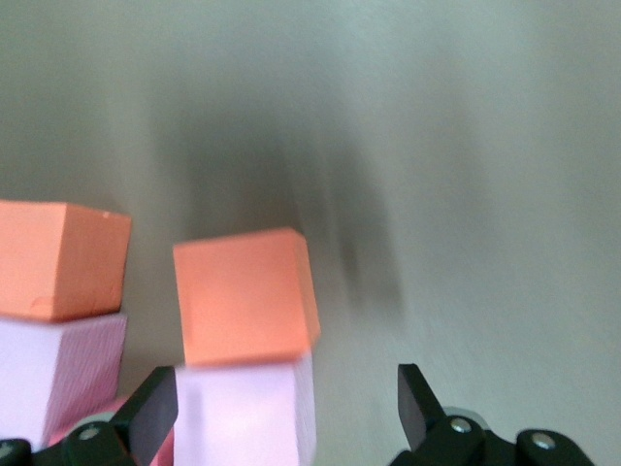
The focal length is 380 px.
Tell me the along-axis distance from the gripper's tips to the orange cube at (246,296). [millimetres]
about 17 millimetres
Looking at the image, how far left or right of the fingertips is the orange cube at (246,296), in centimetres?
2.0 centimetres left
